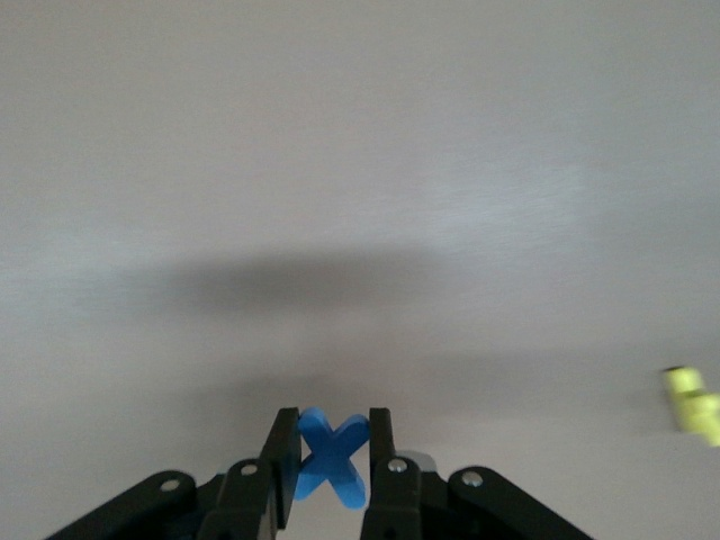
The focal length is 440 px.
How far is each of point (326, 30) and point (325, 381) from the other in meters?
0.182

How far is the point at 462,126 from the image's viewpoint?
0.220 metres

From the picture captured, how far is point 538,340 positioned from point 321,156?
0.147m

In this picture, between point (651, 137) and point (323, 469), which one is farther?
point (651, 137)

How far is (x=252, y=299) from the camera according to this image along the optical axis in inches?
9.09

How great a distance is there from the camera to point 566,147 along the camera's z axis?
218mm

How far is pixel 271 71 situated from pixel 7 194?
15.9cm

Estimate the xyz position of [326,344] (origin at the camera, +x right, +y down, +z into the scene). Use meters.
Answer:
(-0.019, 0.039, 0.230)

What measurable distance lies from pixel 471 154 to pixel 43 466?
29.0cm

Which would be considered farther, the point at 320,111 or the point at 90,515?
the point at 320,111

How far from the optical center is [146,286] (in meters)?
0.233

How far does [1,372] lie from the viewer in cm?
24.0

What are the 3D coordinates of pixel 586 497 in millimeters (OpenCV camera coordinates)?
(118, 119, 228)

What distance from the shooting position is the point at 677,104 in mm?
215

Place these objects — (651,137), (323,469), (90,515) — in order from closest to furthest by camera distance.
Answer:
1. (90,515)
2. (323,469)
3. (651,137)

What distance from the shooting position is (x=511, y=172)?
0.221m

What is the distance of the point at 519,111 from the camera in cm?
21.9
